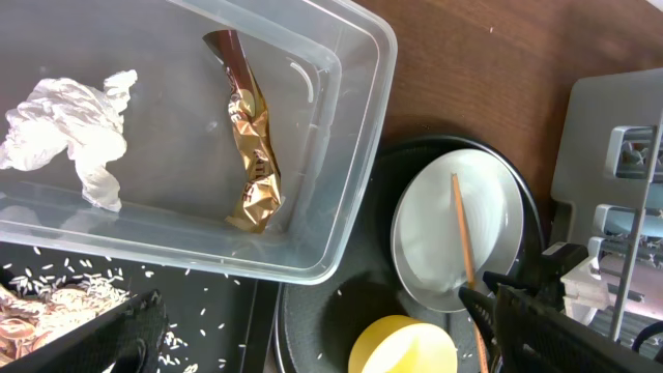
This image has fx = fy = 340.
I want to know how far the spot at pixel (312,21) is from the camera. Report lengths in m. 0.251 metres
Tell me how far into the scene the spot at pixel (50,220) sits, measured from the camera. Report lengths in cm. 18.5 centimetres
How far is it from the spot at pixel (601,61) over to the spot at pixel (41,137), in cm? 65.2 centimetres
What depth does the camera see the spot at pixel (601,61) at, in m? 0.482 metres
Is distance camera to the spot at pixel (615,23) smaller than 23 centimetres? no
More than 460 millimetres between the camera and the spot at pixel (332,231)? no
